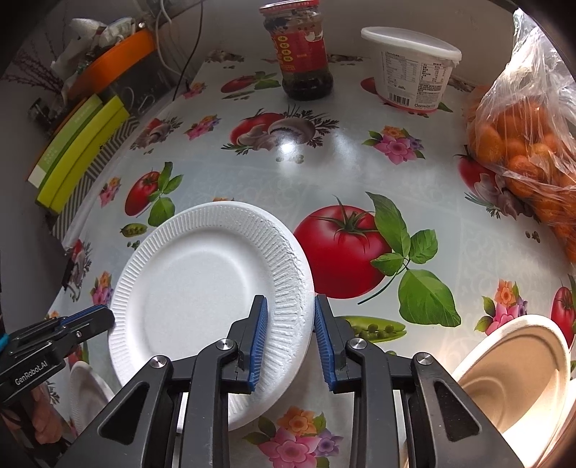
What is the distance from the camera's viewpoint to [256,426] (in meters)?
0.11

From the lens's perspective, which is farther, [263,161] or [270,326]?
[263,161]

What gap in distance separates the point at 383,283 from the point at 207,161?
209 mm

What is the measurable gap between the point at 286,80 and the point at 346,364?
0.29 meters

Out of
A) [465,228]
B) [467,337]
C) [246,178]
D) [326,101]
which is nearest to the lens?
[467,337]

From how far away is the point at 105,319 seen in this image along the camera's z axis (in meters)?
0.13

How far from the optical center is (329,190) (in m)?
0.17

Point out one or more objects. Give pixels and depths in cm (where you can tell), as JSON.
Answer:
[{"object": "red-labelled sauce jar", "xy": [302, 54], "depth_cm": 17.6}, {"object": "white foam plate", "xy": [194, 281], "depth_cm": 15.3}, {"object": "white lidded tub", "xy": [414, 68]}]

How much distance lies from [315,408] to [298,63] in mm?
314

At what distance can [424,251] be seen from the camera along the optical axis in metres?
0.13

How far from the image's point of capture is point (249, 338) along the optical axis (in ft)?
0.27

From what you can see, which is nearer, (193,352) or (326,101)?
(193,352)

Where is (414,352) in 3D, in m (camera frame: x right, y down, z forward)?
(0.078, 0.067, 0.108)

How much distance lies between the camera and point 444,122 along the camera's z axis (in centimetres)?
18.0

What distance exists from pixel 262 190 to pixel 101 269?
223mm

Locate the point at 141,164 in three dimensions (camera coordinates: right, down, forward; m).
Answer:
(-0.221, -0.121, 0.267)

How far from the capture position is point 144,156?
27.7 centimetres

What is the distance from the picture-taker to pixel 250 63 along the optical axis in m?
0.34
